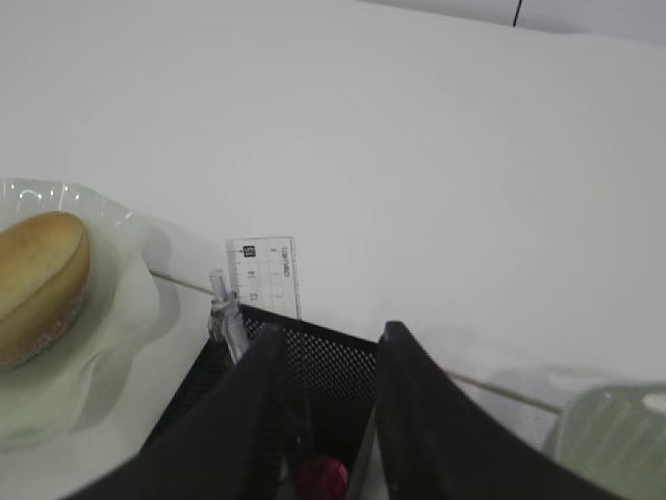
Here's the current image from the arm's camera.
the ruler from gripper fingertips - 94 millimeters
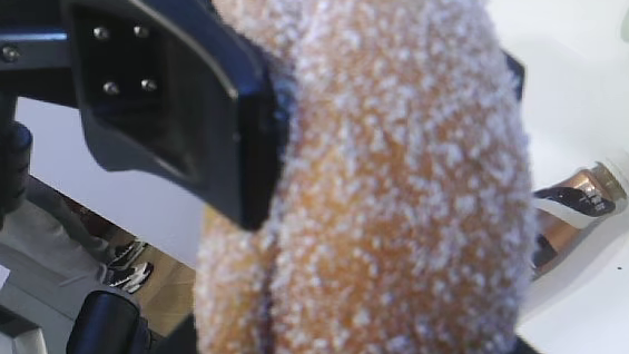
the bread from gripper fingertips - 58 millimeters
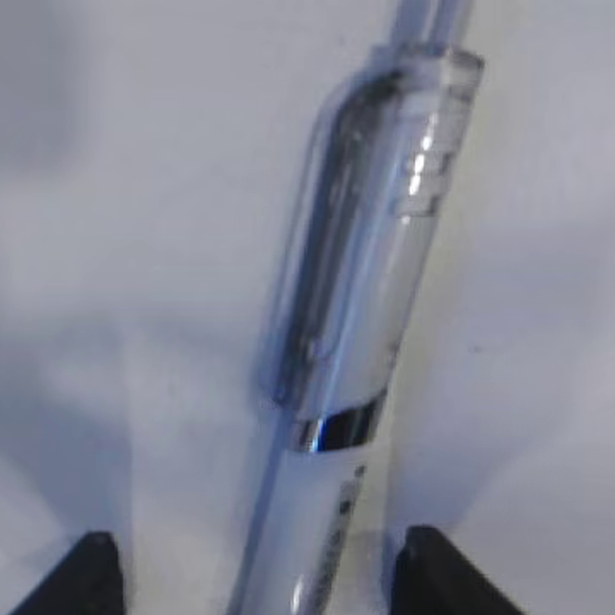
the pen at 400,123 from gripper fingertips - 62 millimeters
